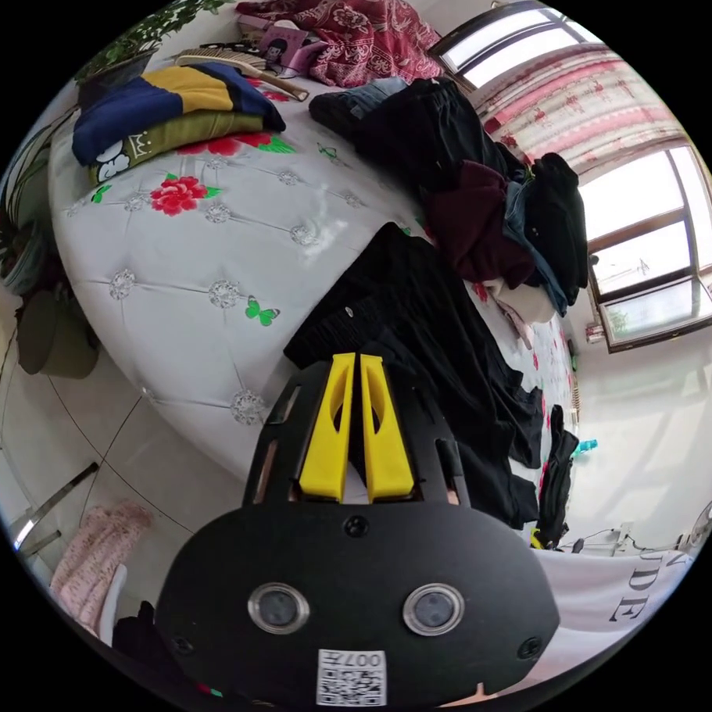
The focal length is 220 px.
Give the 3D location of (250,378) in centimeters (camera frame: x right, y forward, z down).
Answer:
(-12.7, 24.5, 2.7)

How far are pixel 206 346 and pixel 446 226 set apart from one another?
61.4cm

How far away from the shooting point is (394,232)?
42.9cm

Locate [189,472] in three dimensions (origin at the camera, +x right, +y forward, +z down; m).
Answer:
(-0.197, 0.190, 0.136)

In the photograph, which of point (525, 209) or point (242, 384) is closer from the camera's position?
point (242, 384)

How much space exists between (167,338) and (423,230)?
0.610 metres

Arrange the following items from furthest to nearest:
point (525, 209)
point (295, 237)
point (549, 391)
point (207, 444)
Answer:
point (549, 391), point (525, 209), point (295, 237), point (207, 444)

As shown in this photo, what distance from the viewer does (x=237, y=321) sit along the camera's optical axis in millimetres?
249

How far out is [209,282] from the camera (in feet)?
0.773

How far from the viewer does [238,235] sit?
0.880ft

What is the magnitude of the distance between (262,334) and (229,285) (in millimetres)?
80

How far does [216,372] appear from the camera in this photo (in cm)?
22.5

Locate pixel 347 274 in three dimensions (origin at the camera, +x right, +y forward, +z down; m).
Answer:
(-0.015, 0.352, -0.137)

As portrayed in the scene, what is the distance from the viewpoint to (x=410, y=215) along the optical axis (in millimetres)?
507

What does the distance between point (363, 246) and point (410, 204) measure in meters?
0.293

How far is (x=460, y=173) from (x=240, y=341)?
2.110 ft

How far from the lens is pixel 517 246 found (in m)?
0.489

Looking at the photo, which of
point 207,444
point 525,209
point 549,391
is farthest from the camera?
point 549,391

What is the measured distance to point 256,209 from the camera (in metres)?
0.289

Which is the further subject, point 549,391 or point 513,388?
point 549,391

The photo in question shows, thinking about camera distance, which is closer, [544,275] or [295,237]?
[295,237]

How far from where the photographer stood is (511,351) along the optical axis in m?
0.679

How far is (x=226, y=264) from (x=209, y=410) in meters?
0.191
